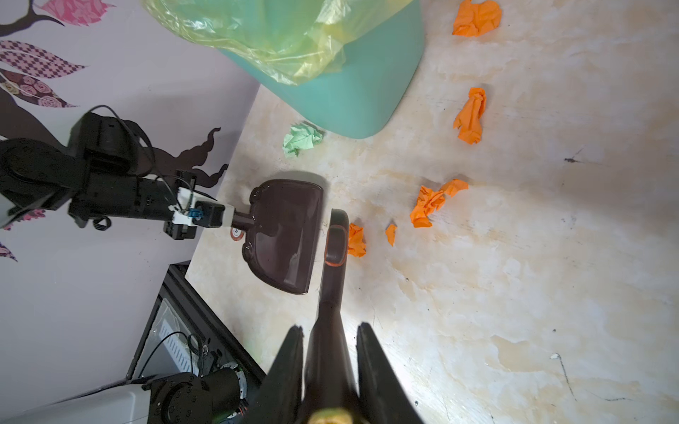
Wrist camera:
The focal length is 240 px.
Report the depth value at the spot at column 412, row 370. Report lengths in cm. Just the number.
27.7
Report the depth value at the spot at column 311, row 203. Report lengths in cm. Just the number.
37.8
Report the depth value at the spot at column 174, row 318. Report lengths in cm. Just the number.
51.7
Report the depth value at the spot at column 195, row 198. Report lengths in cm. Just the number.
35.2
